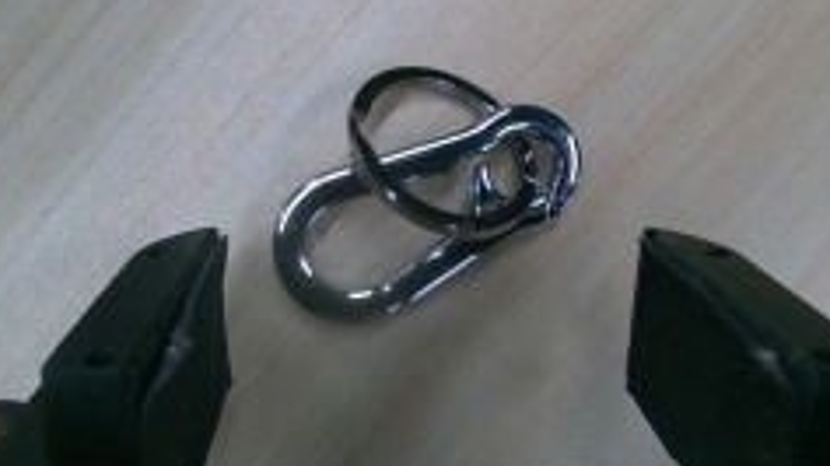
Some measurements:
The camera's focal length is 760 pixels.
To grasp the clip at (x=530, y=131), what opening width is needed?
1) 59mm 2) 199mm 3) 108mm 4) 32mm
4)
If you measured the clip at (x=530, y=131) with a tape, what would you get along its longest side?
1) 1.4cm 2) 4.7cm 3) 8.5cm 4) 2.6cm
2)
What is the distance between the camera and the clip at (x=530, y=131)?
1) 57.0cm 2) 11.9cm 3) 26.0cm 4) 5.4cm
2)
